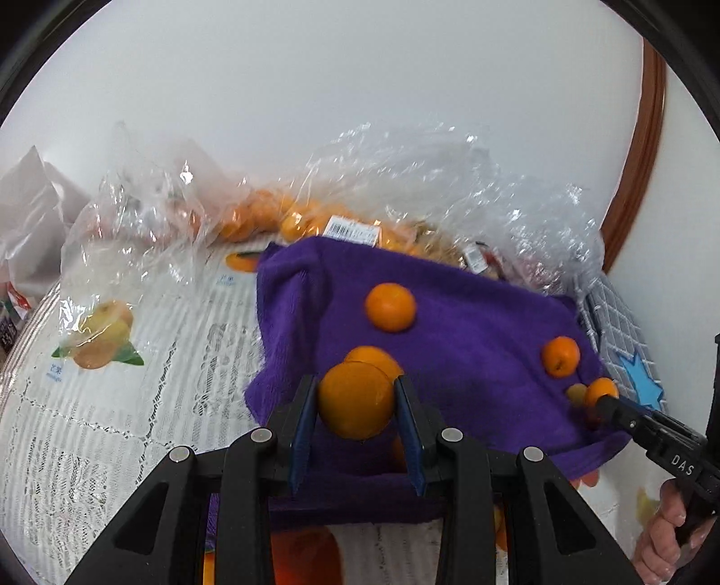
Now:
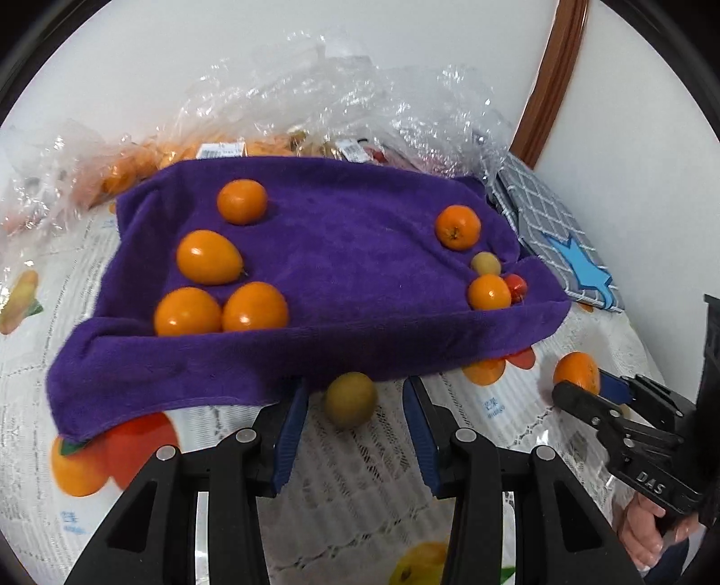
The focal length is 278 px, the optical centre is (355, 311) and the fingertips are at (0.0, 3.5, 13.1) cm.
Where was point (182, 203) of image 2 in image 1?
[325, 290]
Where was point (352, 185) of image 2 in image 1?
[474, 298]
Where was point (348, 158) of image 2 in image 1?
[471, 266]
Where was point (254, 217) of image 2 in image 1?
[401, 327]
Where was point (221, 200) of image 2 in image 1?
[371, 303]
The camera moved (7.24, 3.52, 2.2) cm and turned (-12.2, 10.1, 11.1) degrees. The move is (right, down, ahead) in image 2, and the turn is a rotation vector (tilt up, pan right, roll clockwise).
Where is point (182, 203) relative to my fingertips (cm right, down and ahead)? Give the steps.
Match in image 1: (325, 290)
Lens distortion: too large to triangulate
Depth by eye ≈ 18.3 cm
Right of the camera ≈ -14.3 cm
Down from the camera ≈ -8.9 cm
Offset = (right, down, depth) - fingertips = (-14.3, -8.9, 18.3) - (0.0, 3.5, 13.1) = (-14.3, -12.4, 5.2) cm
Between the fingers? no
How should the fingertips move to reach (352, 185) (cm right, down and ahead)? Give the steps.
Match in image 1: (474, 298)
Lens distortion: too large to triangulate
Depth by eye ≈ 26.6 cm
Right of the camera ≈ -0.3 cm
Down from the camera ≈ -13.0 cm
Offset = (right, down, depth) - fingertips = (-0.3, -13.0, 26.6) - (0.0, 3.5, 13.1) = (-0.3, -16.5, 13.5) cm
Between the fingers? no
